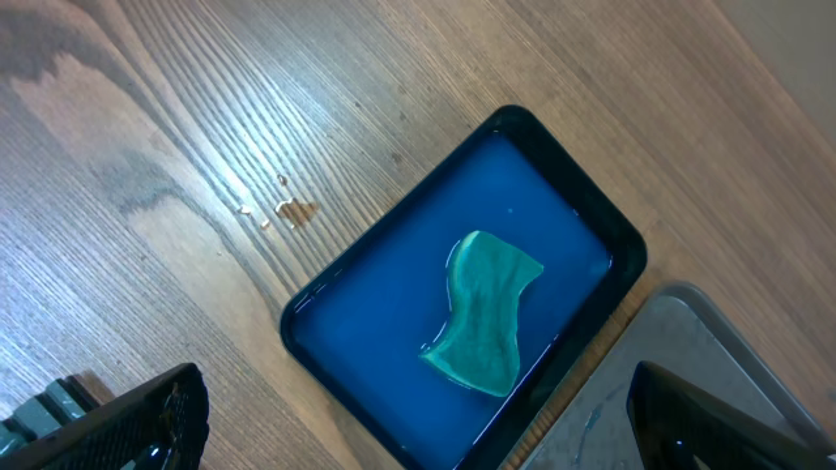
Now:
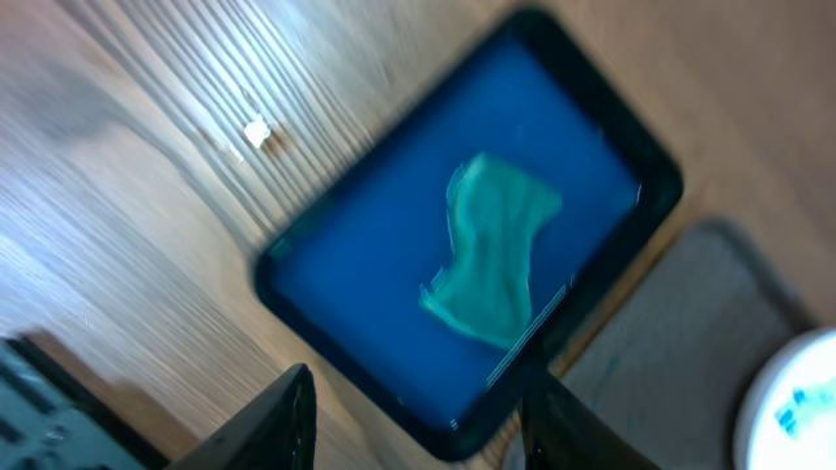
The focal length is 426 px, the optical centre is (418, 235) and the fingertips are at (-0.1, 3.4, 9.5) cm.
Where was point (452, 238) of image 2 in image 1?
[450, 298]
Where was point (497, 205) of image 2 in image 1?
[488, 269]
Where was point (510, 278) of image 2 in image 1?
[501, 334]
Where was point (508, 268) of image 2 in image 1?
[499, 325]
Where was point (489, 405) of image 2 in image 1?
[484, 452]
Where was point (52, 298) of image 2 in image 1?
[103, 344]
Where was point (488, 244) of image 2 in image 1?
[482, 303]
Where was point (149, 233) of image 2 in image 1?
[191, 290]
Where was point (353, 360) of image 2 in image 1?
[362, 408]
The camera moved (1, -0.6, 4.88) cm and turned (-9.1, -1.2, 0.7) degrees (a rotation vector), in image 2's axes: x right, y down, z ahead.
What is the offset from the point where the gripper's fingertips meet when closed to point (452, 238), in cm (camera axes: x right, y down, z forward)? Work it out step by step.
In image 1: (450, 298)
Lens distortion: small
Corrected for the turn = (450, 298) rotated by (9.1, 1.2, -0.7) degrees = (459, 229)
Parallax in y = 229 − 238 = -9 px, too small to triangulate
Depth ≈ 29.3 cm
Right of the camera = (x − centre x) × depth ÷ focal length = (452 − 418) × 29.3 ÷ 426 = 2.3 cm
Down from the camera = (y − centre y) × depth ÷ focal length = (238 − 235) × 29.3 ÷ 426 = 0.2 cm
Offset = (right, down, depth) − fingertips = (2.3, 0.2, 29.3) − (-0.1, 3.4, 9.5) = (2.4, -3.2, 19.8) cm
Between the fingers? no
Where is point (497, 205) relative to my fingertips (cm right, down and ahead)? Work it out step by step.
In image 1: (488, 269)
Lens distortion: small
Corrected for the turn = (488, 269) rotated by (9.1, 1.2, -0.7) degrees = (497, 200)
Parallax in y = 200 − 205 = -5 px, too small to triangulate
Depth ≈ 28.6 cm
Right of the camera = (x − centre x) × depth ÷ focal length = (497 − 418) × 28.6 ÷ 426 = 5.3 cm
Down from the camera = (y − centre y) × depth ÷ focal length = (205 − 235) × 28.6 ÷ 426 = -2.0 cm
Offset = (right, down, depth) − fingertips = (5.3, -2.0, 28.6) − (-0.1, 3.4, 9.5) = (5.4, -5.4, 19.1) cm
Between the fingers? no
